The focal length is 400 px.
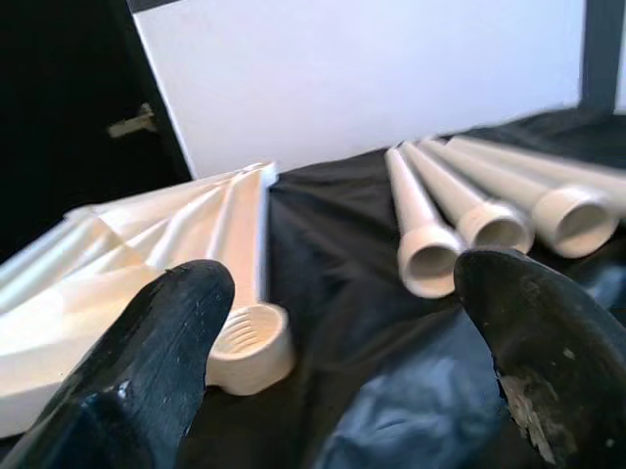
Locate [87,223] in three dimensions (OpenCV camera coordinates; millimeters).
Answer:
(-364, -11, 625)

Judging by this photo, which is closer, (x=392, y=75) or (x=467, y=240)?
(x=467, y=240)

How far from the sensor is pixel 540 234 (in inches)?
11.83

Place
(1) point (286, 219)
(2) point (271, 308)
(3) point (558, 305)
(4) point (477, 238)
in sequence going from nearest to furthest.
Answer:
1. (3) point (558, 305)
2. (2) point (271, 308)
3. (4) point (477, 238)
4. (1) point (286, 219)

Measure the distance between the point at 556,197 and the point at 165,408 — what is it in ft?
1.035

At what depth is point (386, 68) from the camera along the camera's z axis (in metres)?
0.773

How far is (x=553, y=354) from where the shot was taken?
6.7 centimetres

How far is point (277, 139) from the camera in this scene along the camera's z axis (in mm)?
821

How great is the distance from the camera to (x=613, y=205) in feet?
0.906

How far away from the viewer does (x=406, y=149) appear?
674 millimetres

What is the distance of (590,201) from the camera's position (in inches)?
11.31

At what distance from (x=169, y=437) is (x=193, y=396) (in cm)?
1.0

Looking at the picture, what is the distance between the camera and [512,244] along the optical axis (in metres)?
0.308

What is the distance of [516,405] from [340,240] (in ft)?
1.090

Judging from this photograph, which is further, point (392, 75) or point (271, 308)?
point (392, 75)

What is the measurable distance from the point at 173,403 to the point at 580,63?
950mm

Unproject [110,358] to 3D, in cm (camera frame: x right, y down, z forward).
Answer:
(-3.2, 2.0, 6.1)

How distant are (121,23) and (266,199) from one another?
0.472 metres

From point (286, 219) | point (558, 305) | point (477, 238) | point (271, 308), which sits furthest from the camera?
point (286, 219)

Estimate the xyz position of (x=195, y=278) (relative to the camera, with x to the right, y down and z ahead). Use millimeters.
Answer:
(-26, 11, 85)

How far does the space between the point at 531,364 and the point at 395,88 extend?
78.8 centimetres

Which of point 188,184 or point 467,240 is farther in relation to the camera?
point 188,184

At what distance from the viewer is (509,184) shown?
1.174ft
